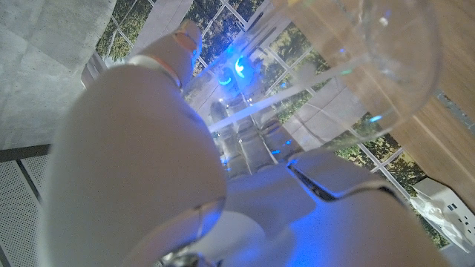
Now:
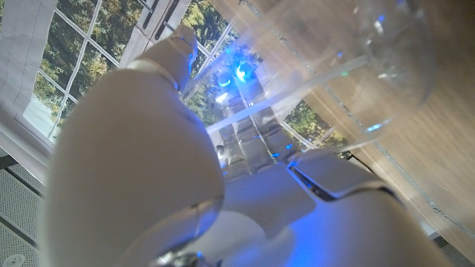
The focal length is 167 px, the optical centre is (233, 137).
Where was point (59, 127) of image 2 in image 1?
hidden
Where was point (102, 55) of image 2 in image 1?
[199, 63]
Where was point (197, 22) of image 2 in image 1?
[282, 43]
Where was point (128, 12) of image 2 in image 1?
[228, 33]
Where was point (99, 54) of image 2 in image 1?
[198, 62]
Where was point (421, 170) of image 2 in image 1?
out of view
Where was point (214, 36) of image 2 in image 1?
[295, 54]
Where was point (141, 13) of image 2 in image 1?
[238, 34]
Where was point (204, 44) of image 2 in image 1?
[285, 59]
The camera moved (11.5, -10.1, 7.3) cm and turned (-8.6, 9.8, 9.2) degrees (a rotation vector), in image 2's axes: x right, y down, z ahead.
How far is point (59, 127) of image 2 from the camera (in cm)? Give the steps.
Match in image 1: hidden, so can't triangulate
Estimated depth ≈ 60.9 cm
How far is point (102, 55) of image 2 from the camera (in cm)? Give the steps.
Match in image 1: (199, 63)
Lens distortion: small, but non-square pixels can throw off triangulation
Estimated depth ≈ 51.4 cm
